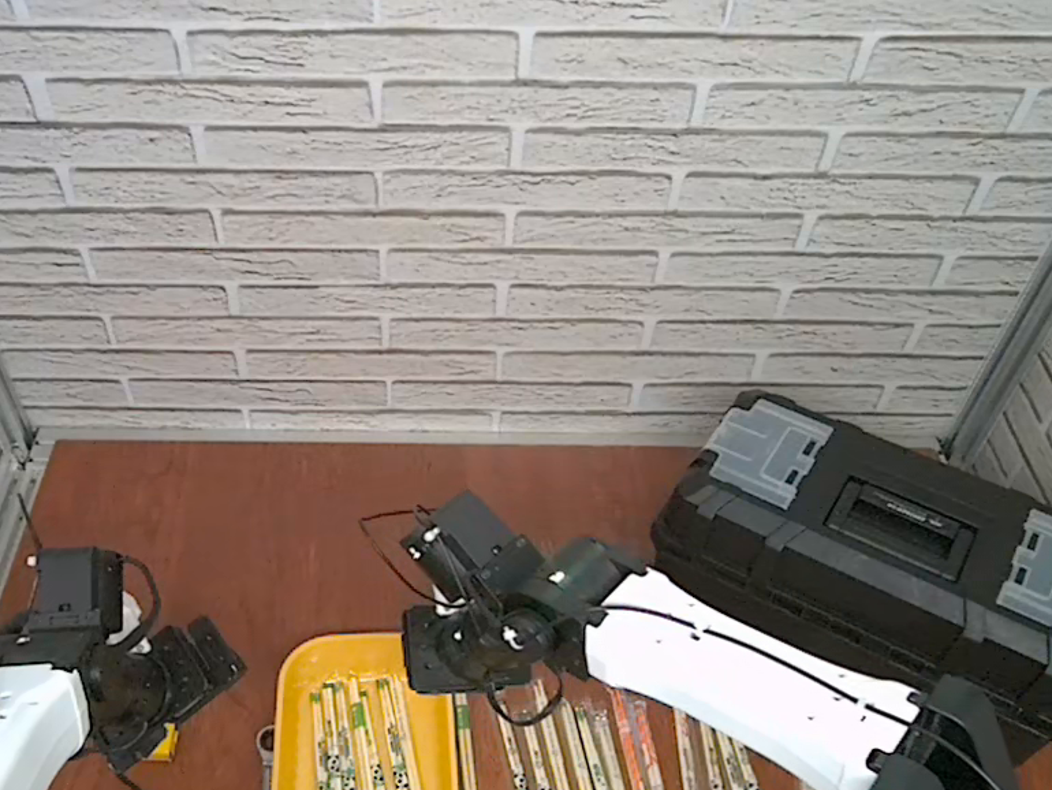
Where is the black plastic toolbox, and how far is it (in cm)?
(911, 559), 89.8 cm
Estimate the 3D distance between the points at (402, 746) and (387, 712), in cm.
4.1
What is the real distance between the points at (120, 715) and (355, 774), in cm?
27.2
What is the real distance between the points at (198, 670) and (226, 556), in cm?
33.6
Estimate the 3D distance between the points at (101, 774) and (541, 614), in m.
0.541
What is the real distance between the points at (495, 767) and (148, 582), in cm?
38.3
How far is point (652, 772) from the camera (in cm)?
95.3
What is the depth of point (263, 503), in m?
1.171
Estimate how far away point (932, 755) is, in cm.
54.4
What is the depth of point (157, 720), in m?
0.791
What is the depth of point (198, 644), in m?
0.826
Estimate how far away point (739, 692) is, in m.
0.539
